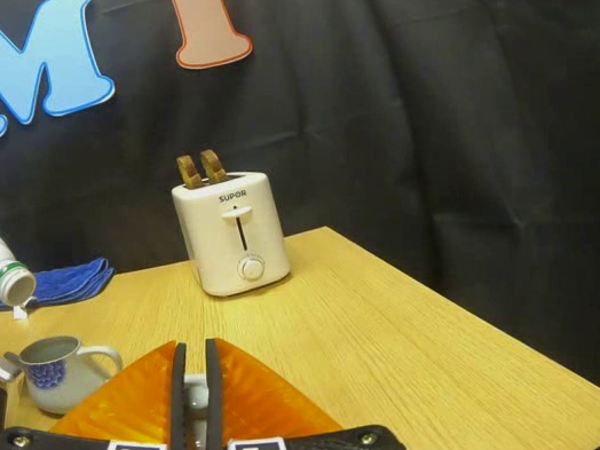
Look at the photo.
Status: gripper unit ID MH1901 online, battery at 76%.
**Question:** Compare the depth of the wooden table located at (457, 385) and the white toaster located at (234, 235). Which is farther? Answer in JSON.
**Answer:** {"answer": "white toaster"}

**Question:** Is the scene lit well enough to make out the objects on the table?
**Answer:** Yes, the light is good enough to see the objects on the table clearly.

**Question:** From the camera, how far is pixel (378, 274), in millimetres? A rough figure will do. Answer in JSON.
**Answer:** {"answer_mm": 449}

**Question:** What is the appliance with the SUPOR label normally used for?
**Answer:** It is normally used for toasting slices of bread.

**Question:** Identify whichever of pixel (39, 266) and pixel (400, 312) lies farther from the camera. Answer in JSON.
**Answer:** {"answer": "pixel (39, 266)"}

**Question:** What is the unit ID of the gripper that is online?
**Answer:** The gripper's unit ID is MH1901.

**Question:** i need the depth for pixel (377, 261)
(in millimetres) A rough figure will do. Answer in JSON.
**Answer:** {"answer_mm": 487}

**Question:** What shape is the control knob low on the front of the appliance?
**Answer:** The knob is round.

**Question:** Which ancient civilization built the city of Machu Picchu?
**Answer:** The Inca civilization built Machu Picchu.

